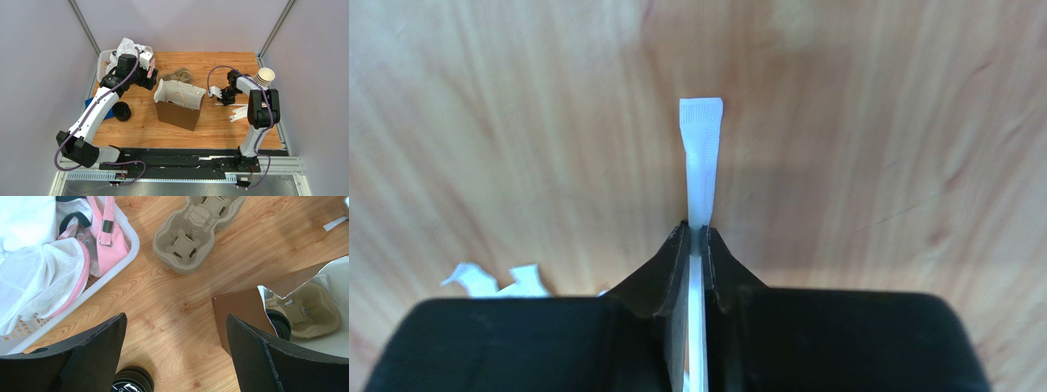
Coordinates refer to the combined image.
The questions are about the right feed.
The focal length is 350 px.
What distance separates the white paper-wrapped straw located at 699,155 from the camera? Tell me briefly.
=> The camera is 13.2 cm from the white paper-wrapped straw located at 699,155.
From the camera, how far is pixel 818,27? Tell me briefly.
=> It's about 10.9 cm away.
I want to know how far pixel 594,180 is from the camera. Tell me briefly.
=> It's about 13.8 cm away.
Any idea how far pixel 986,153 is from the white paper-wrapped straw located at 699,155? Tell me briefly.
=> My estimate is 11.0 cm.
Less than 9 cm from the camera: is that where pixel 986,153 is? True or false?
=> false
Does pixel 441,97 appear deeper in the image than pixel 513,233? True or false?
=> false
